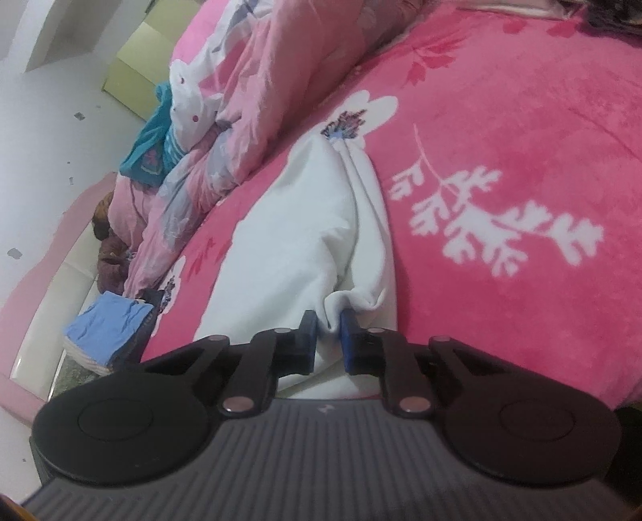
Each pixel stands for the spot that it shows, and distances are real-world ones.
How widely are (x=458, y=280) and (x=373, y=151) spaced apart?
0.21m

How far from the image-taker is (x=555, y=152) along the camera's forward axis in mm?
149

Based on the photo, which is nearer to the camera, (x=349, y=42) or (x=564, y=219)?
(x=564, y=219)

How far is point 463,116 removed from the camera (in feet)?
0.81

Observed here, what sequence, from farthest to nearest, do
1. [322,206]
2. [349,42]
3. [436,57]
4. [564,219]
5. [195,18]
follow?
[195,18], [349,42], [436,57], [322,206], [564,219]

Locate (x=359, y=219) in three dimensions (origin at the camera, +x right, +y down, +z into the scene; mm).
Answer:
(23, -19, 204)

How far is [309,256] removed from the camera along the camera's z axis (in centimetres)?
18.5

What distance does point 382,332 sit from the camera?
3.80 inches

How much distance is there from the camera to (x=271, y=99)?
52.7cm

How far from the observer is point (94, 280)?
1.12 metres

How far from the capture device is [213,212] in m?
0.82

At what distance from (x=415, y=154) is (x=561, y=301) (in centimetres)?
19.7

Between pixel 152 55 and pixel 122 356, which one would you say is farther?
pixel 152 55

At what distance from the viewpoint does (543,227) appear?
0.448 ft

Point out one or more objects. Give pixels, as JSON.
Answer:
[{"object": "white garment", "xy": [305, 241]}]

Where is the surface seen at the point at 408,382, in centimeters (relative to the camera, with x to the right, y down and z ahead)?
(1.9, 3.2, 6.4)

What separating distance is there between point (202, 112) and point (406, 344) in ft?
2.94

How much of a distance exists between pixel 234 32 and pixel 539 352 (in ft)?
2.81
